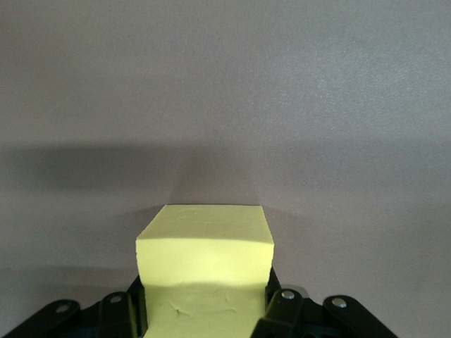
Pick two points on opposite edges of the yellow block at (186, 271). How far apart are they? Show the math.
True size ≈ 5.8 cm
Opposite edges: (139, 271), (269, 271)
Apparent size = 269 - 139 = 130 px
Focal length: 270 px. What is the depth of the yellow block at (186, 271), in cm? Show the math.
Distance = focal length × true size / apparent size = 270 × 5.8 / 130 = 12.0 cm
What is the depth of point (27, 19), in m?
0.162
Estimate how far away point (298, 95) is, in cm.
16.6
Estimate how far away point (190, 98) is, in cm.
16.7
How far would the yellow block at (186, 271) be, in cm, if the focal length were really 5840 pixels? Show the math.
Distance = focal length × true size / apparent size = 5840 × 5.8 / 130 = 260.6 cm
